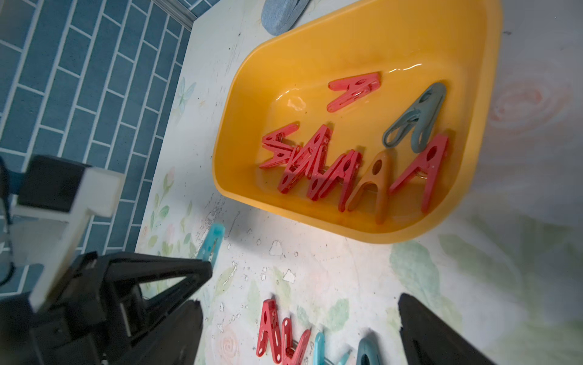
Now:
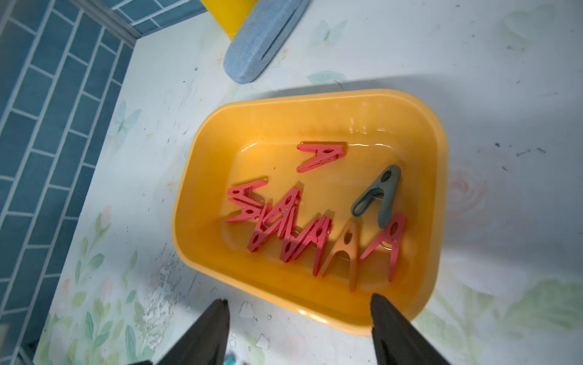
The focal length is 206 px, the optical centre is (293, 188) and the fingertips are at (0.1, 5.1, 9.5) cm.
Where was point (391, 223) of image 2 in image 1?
[428, 147]
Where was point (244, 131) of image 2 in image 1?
[277, 77]
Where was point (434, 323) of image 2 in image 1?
[478, 260]
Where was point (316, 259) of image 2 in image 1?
[342, 193]
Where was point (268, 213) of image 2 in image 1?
[297, 154]
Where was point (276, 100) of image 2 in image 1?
[304, 26]
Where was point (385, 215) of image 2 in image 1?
[421, 137]
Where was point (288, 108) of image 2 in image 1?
[317, 34]
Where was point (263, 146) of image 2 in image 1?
[296, 93]
